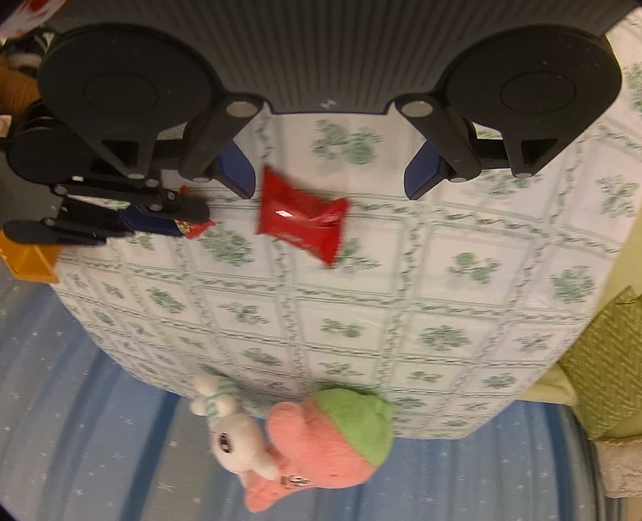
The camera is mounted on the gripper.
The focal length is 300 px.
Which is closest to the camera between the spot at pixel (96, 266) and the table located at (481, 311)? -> the table located at (481, 311)
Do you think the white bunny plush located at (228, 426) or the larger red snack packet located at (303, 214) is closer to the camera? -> the larger red snack packet
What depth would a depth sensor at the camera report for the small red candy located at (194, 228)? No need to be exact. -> 20 cm
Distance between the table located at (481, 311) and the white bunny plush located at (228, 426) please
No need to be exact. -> 35 cm
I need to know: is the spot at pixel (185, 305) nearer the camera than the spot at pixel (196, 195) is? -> no
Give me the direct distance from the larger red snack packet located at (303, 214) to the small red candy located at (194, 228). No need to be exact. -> 8 cm
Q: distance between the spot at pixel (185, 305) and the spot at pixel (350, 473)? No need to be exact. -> 28 cm
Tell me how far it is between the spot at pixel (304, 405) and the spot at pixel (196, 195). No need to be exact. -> 26 cm
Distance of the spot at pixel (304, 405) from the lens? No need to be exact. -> 33 cm
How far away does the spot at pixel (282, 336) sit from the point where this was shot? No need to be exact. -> 32 cm
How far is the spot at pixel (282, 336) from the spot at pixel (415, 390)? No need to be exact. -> 19 cm
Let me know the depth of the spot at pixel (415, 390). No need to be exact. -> 36 cm
